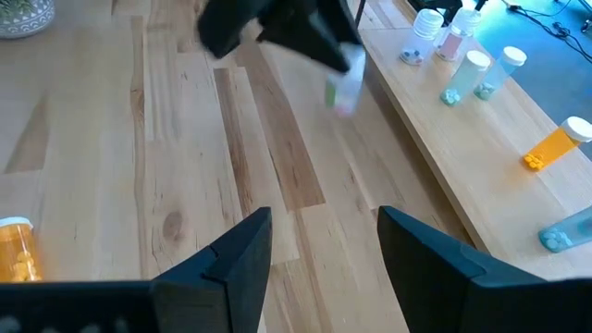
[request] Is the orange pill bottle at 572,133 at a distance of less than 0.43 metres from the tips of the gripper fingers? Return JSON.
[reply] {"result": true}
